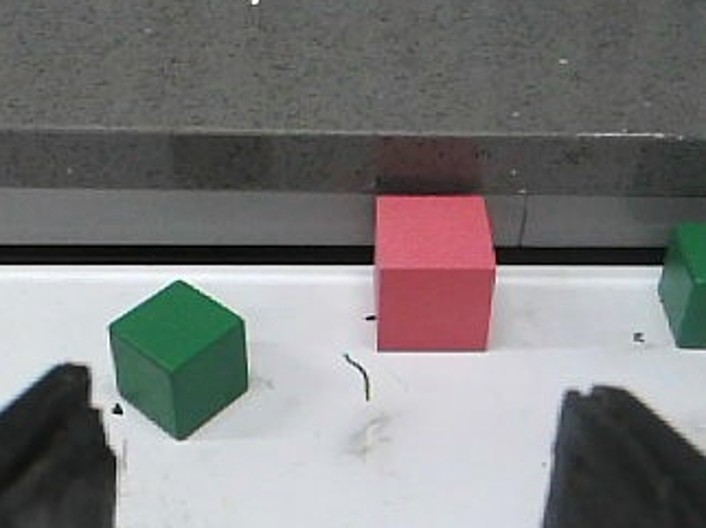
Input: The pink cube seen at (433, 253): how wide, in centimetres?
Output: Approximately 5.9 centimetres.
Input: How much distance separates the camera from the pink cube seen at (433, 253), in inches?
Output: I'd say 21.4 inches.
